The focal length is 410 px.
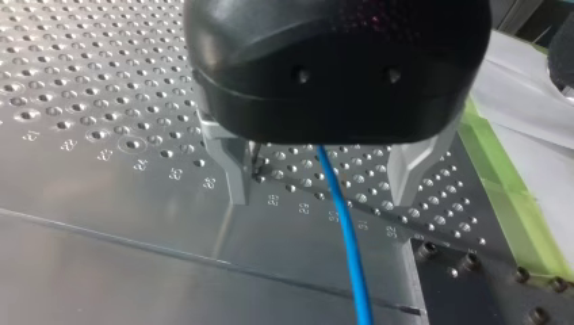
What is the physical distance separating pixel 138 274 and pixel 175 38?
0.240 metres

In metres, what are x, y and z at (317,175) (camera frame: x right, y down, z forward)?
(0.018, 0.000, 0.284)

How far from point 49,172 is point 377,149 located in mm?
229

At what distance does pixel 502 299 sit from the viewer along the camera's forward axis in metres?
0.252

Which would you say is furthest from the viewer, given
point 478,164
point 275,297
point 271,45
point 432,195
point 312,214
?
point 478,164

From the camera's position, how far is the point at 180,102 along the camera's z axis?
0.969ft

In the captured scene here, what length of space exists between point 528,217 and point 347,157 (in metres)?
0.157

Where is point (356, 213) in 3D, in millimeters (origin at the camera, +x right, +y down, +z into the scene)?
(42, 25, 268)

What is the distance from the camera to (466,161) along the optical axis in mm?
366

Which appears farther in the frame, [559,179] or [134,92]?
[559,179]

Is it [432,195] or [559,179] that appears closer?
[432,195]

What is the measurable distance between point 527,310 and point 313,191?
0.490 feet

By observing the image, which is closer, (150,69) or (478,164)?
(150,69)

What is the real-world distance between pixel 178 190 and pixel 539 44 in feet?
4.101

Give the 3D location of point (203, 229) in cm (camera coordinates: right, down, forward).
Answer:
(-4.7, 2.9, 21.9)

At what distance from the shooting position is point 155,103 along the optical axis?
0.285 meters

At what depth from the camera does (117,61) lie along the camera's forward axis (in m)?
0.307

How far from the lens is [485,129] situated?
1.413ft

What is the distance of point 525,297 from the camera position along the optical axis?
10.25 inches

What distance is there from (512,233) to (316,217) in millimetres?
160

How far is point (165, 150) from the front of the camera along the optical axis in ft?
0.831

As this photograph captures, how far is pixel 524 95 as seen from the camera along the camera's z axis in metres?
0.604

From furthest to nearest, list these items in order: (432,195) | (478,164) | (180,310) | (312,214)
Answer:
(478,164) → (432,195) → (312,214) → (180,310)
